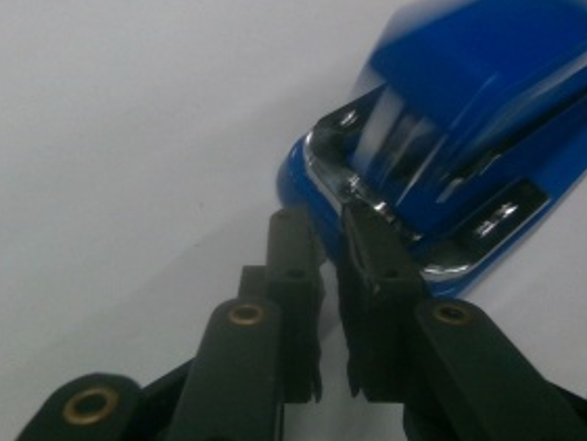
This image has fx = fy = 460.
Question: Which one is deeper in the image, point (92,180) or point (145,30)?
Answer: Point (145,30)

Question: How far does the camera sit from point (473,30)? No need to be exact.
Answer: 9 centimeters

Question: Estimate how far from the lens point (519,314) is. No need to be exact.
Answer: 12 centimeters

